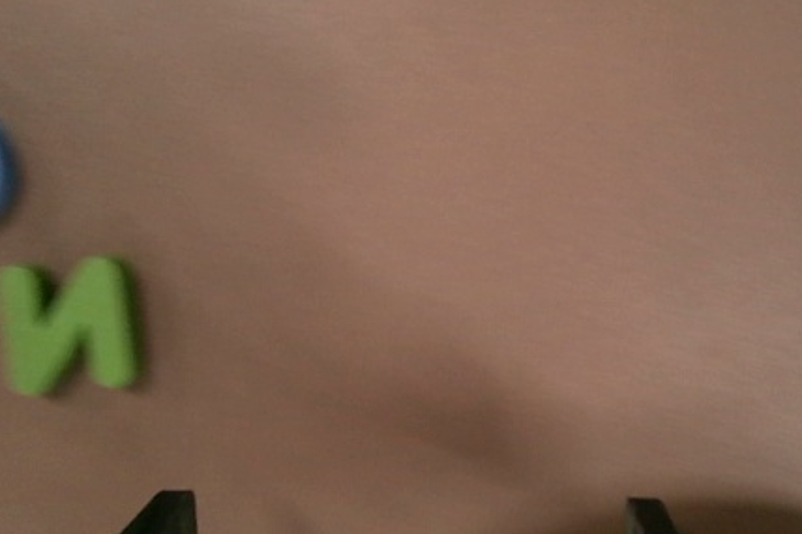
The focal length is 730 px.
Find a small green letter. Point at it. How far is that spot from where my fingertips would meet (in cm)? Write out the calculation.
Where the fingertips would meet: at (411, 532), depth ~ 16.4 cm
Small green letter: at (53, 328), depth ~ 17.6 cm
Forward = object depth - fingertip depth = 17.6 - 16.4 = 1.2 cm
Right of the fingertips ~ -8.8 cm
Down from the fingertips ~ -4.5 cm
Straight-line distance = sqrt(forward**2 + right**2 + down**2) = sqrt(1.2**2 + (-8.8)**2 + (-4.5)**2) = 10.0 cm
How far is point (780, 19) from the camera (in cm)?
17.8
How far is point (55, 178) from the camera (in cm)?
18.0
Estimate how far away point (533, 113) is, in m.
0.179
